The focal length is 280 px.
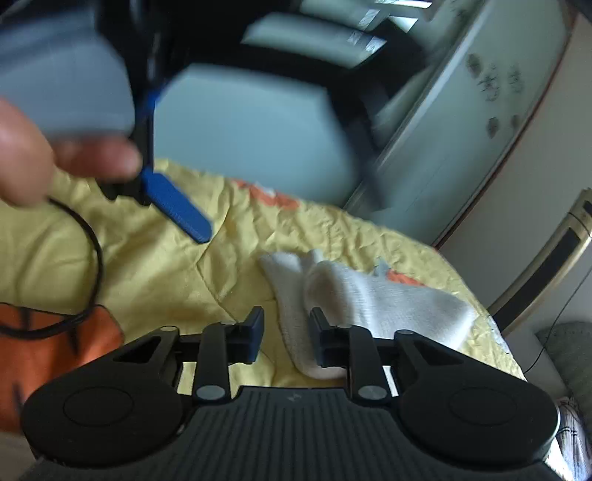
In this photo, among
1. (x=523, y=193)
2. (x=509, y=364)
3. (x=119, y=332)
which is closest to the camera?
(x=119, y=332)

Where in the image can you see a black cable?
(99, 259)

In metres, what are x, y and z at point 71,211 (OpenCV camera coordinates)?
(-0.152, -0.024, 0.142)

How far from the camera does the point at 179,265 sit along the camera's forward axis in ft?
0.552

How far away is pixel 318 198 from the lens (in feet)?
3.397

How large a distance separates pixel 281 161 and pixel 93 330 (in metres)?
0.772

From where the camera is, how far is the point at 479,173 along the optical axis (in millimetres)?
1147

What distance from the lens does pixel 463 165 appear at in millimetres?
1225

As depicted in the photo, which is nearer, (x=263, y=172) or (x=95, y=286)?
(x=95, y=286)

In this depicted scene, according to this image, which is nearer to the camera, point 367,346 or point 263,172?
point 367,346

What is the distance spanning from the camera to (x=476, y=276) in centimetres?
116.0

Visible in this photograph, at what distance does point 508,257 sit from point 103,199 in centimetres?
145.3

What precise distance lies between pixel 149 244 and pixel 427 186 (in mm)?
1382

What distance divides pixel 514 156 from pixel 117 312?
153.5cm

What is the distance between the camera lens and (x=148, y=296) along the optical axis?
14.2 cm

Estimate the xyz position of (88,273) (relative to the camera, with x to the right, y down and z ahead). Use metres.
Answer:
(-0.119, 0.016, 0.127)

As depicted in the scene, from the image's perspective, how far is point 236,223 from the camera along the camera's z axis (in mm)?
221

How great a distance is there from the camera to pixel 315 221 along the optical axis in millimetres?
289
